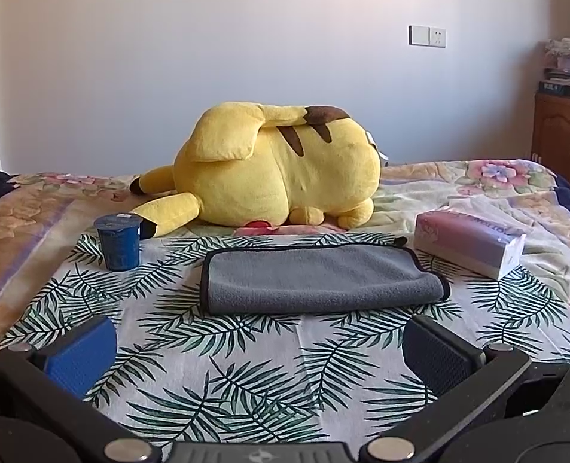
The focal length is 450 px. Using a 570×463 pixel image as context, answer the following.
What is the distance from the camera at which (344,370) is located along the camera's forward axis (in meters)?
0.393

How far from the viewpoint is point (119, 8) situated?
1508 mm

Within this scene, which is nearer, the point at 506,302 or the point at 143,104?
the point at 506,302

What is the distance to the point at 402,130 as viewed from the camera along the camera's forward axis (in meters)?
1.782

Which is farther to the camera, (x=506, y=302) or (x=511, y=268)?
(x=511, y=268)

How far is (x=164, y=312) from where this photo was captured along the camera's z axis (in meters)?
0.477

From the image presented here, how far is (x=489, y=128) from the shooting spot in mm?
1798

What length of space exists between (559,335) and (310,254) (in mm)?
345

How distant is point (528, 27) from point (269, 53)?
1185 millimetres

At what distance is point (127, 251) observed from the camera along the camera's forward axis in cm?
56.3

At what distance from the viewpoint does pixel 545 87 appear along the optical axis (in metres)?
1.670

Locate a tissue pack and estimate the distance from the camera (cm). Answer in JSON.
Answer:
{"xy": [468, 242], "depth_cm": 58.2}

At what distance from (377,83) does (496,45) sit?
59.6cm

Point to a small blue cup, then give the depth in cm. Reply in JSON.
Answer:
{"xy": [119, 242], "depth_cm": 55.2}

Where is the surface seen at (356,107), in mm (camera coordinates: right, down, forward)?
(290, -496, 1736)

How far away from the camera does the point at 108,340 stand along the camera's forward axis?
0.422 ft

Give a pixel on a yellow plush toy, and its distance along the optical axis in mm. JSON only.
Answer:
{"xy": [277, 173], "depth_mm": 771}

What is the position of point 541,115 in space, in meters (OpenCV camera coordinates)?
(1.169, -0.510, 1.727)

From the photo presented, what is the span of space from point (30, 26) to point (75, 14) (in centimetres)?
21.4

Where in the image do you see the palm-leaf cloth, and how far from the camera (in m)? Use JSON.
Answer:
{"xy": [235, 377], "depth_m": 0.381}

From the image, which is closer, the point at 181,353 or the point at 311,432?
the point at 311,432

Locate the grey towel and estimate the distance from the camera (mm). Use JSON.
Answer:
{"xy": [322, 281], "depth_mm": 538}
